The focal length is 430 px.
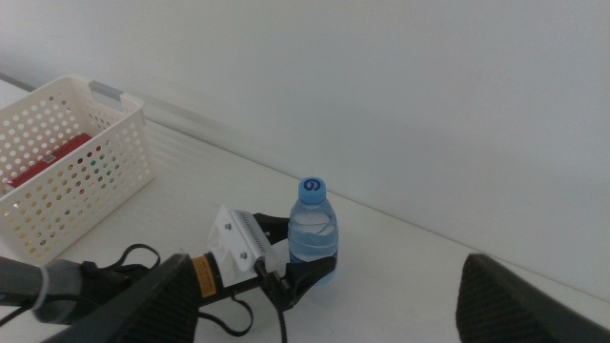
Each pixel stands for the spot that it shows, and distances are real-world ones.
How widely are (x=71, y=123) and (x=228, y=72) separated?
0.306 m

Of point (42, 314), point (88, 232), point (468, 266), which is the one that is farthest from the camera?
point (88, 232)

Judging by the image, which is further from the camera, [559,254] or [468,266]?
[559,254]

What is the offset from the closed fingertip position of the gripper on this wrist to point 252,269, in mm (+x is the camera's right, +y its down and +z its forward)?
(-62, 71, 329)

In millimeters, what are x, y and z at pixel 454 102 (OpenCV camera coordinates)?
(171, -78, 496)

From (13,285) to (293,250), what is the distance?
0.930ft

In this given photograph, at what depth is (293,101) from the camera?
2.057 feet

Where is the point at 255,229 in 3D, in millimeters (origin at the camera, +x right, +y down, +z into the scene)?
(-53, 63, 466)

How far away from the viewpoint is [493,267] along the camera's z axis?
10.5 centimetres

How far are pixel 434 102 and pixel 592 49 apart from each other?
0.534 ft

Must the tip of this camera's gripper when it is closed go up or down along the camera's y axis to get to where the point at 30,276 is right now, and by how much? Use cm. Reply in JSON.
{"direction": "down", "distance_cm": 5.8}

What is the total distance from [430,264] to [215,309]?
30.3 cm

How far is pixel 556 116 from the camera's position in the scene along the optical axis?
17.65 inches

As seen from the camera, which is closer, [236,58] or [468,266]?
[468,266]

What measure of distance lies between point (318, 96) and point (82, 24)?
47.1cm

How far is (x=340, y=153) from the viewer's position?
0.647m

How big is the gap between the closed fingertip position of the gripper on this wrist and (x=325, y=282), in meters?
0.480

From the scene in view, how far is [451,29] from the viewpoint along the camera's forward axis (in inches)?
17.49

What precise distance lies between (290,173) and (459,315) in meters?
0.628

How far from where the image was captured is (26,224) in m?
0.543

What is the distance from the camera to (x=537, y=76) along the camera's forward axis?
43.1 centimetres

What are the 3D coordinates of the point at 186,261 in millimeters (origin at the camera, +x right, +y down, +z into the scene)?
(-30, 23, 109)

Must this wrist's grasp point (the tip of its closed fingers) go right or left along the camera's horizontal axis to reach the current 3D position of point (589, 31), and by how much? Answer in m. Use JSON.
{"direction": "right", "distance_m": 0.246}

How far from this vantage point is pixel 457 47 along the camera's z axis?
453 mm

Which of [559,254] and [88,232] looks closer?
[559,254]

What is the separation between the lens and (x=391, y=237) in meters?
0.655

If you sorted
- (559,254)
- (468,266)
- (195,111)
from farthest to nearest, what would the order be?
(195,111) → (559,254) → (468,266)
